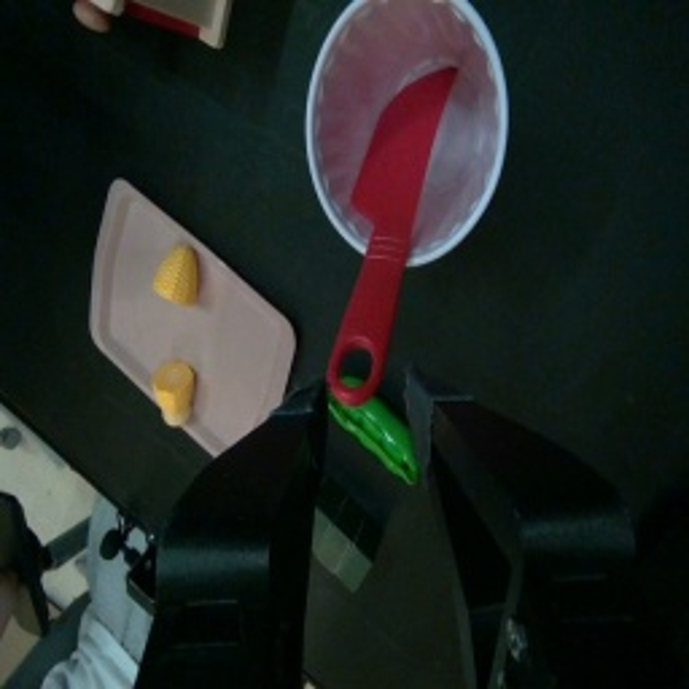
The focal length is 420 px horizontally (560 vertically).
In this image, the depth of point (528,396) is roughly 0.302 m.
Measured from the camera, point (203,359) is 0.397 m away.
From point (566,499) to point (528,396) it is 0.246 m.
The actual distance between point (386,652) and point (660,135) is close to 0.386 m.
